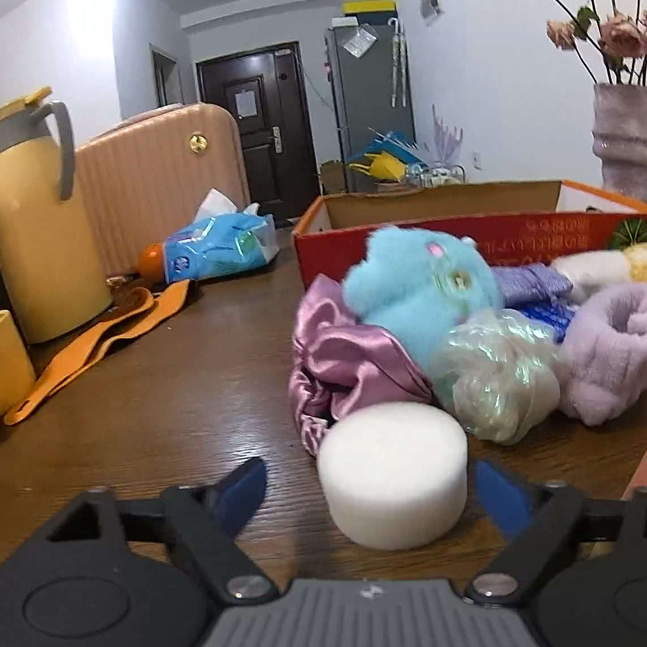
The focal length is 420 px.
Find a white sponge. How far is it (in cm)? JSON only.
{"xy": [393, 463], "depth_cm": 15.3}
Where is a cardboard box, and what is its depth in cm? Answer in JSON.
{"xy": [518, 223], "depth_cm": 31.0}
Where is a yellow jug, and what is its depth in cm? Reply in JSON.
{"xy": [47, 256], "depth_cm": 37.5}
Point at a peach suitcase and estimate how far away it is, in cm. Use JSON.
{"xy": [144, 174], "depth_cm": 50.4}
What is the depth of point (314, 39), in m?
3.667
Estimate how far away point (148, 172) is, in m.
0.503
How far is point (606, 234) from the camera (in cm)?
31.5
